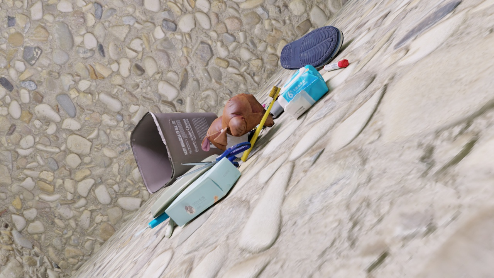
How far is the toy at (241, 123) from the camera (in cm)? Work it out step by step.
Opposite edges: (203, 150), (271, 115)
Physical size parallel to the image plane ≈ 18.1 cm
Size in the image = √((271 − 203)² + (150 − 115)²) = 76 px
Focal length ≈ 350 px
Depth = focal length × physical size ÷ size in the image = 350 × 18.1 ÷ 76 = 83.4 cm
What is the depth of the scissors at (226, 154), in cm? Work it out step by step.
Opposite edges: (176, 179), (250, 144)
Physical size parallel to the image plane ≈ 17.0 cm
Size in the image = √((250 − 176)² + (179 − 144)²) = 82 px
Depth = focal length × physical size ÷ size in the image = 350 × 17.0 ÷ 82 = 72.6 cm
